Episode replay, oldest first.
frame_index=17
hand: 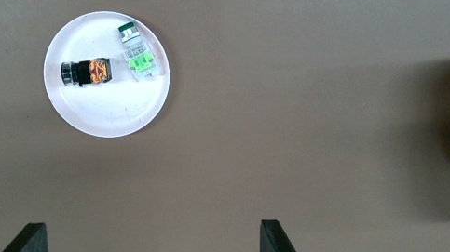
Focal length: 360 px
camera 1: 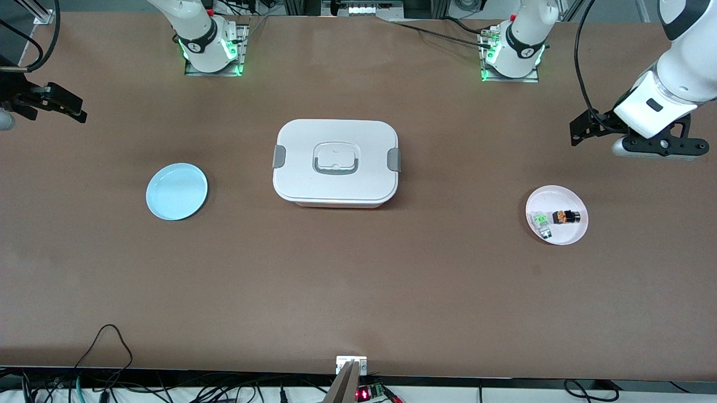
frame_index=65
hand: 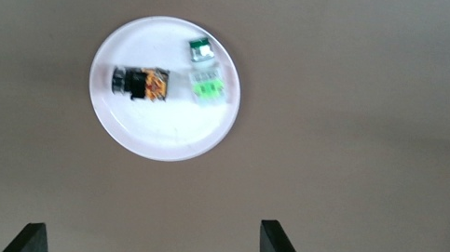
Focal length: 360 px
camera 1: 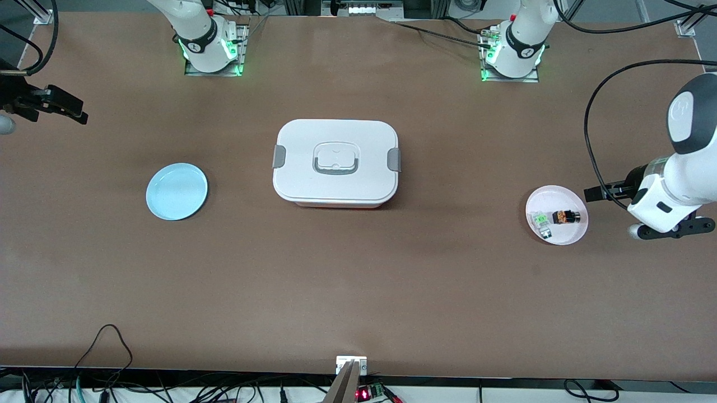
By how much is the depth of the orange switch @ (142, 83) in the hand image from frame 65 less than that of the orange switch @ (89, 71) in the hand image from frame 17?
8.3 cm
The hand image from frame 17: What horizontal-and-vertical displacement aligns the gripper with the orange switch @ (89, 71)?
11.7 cm to the left, 6.3 cm up
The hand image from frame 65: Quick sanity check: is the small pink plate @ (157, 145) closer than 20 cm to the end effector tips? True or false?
False
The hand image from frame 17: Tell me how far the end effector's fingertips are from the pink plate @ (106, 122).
40.2 cm
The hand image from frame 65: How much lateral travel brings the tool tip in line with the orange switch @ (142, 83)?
3.4 cm to the left
